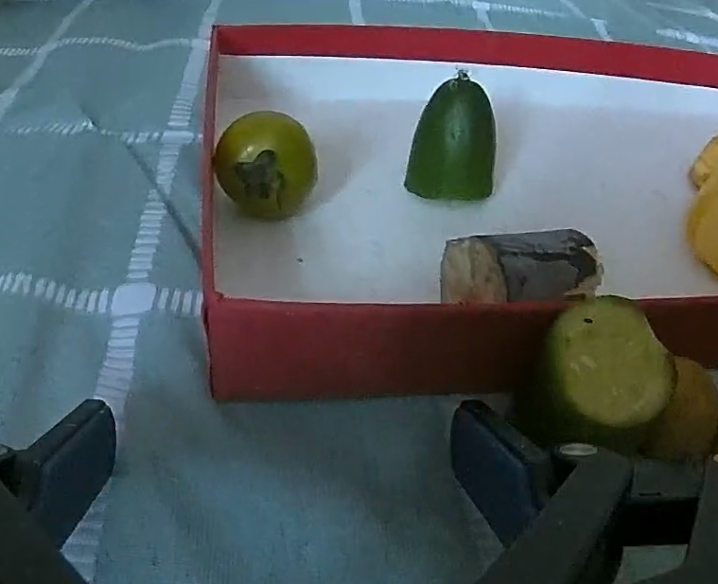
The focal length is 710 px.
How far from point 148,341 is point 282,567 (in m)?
0.08

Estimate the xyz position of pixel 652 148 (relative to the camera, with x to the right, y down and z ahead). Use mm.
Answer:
(143, -67, 317)

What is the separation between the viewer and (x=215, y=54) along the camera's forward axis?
0.935ft

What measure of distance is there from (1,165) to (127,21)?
177 millimetres

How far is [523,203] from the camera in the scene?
0.27 m

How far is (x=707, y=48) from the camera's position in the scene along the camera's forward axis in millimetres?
485

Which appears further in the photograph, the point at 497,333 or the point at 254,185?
the point at 254,185

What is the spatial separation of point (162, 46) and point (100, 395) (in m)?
0.25

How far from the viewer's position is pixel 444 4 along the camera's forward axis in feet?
1.52

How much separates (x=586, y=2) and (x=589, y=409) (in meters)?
0.49

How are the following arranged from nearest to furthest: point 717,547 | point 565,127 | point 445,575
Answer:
point 717,547 < point 445,575 < point 565,127

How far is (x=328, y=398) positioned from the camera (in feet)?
0.60

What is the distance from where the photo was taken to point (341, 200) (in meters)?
0.25

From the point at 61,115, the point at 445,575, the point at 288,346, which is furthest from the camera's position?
the point at 61,115

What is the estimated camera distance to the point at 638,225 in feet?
0.86

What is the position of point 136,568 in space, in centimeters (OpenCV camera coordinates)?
(-4.6, 6.0, 13.8)

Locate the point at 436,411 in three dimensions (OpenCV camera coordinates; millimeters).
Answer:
(21, 31, 184)

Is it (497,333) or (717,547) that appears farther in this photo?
(497,333)

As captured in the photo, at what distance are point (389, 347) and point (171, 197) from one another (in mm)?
117

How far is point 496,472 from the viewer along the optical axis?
12.3 cm

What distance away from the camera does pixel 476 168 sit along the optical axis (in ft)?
0.81

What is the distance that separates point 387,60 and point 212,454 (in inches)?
8.61

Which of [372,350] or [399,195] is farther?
[399,195]
